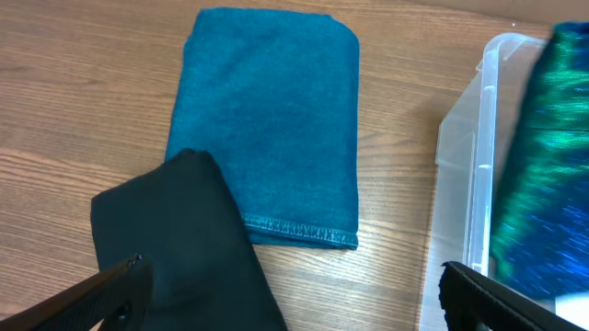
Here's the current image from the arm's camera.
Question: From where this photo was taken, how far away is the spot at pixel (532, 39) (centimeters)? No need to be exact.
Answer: 29cm

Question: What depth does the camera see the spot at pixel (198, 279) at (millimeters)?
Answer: 273mm

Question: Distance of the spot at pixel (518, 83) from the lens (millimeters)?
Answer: 327mm

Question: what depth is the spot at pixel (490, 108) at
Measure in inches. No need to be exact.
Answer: 10in

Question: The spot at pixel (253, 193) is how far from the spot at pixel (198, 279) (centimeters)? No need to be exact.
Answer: 10cm

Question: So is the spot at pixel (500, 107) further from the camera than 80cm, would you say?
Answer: no

